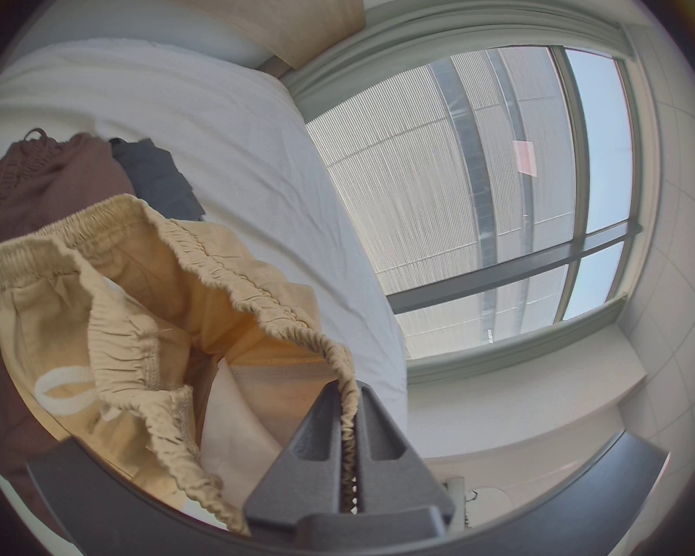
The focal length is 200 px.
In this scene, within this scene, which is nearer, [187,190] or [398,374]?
[187,190]

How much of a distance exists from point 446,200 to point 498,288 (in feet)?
2.670

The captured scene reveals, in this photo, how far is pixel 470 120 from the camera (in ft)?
2.629

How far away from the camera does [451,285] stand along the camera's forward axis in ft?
4.598

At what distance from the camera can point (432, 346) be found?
177.8cm

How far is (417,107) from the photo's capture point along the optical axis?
0.807 m

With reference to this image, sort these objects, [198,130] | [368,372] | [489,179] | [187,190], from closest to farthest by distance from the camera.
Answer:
[187,190] < [198,130] < [368,372] < [489,179]

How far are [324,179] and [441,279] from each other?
3.624ft

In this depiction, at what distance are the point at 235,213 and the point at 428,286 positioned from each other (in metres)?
1.437

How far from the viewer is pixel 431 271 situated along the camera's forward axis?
4.633ft

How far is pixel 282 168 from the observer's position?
0.528 m

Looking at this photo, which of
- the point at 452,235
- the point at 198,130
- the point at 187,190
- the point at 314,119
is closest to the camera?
the point at 187,190

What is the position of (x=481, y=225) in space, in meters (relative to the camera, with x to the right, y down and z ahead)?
(0.881, -0.346, 1.152)

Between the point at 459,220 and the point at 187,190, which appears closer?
the point at 187,190

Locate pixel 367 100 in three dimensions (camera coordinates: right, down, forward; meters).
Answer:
(0.106, -0.907, 0.813)

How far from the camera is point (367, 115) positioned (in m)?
0.862

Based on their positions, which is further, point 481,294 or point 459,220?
point 481,294

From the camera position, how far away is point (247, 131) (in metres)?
0.405

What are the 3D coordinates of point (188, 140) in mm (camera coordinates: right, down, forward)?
(-275, -239, 243)

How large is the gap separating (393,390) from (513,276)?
1138 mm

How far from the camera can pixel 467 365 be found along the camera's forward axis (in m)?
1.663

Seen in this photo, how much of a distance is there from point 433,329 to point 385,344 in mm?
813

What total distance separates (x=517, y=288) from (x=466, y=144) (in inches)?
45.14
